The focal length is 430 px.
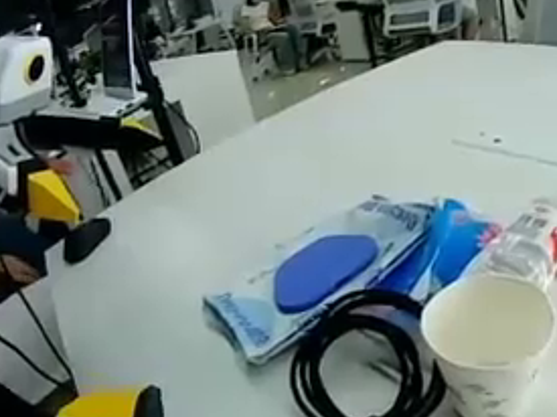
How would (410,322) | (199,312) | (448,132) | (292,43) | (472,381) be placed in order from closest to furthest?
(472,381) < (410,322) < (199,312) < (448,132) < (292,43)

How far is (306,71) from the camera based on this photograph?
456.6cm

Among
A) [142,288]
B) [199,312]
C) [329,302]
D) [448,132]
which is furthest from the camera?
[448,132]

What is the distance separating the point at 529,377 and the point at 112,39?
985 millimetres

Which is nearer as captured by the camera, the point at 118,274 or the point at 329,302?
the point at 329,302

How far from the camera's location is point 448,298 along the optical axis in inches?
8.97

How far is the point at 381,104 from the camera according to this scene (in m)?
0.795

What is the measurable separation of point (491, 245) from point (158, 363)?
1.025 feet

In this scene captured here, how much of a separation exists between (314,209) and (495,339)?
31.9 centimetres

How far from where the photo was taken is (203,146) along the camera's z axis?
2290 mm

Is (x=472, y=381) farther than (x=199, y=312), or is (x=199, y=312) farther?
(x=199, y=312)

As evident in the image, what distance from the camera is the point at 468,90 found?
0.743 metres

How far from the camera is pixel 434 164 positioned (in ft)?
1.746

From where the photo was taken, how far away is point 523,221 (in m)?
0.293

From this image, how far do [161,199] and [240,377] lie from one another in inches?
17.35

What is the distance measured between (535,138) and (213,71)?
6.438 ft

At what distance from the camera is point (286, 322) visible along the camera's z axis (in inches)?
14.05

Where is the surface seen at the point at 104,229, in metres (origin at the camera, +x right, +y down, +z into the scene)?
(-0.288, 0.034, 0.660)

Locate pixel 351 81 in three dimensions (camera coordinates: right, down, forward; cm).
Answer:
(16.7, -30.5, 99.1)

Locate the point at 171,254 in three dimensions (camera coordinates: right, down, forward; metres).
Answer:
(-0.142, 0.058, 0.548)

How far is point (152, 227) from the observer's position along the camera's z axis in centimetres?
62.9

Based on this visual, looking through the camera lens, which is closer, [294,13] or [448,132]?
[448,132]

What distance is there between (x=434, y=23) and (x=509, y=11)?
1.056 metres
